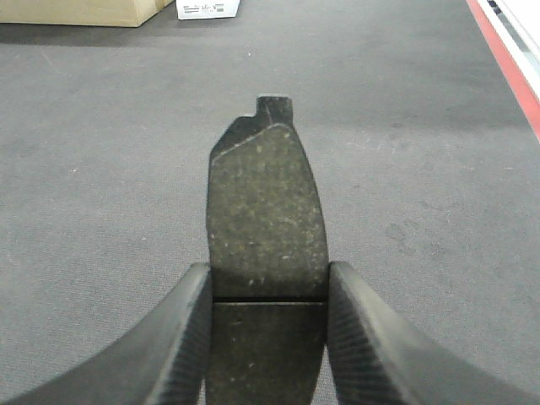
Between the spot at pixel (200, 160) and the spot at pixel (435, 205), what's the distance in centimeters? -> 29.9
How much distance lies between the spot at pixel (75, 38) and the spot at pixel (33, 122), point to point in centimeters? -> 37.1
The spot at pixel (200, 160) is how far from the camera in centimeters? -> 55.9
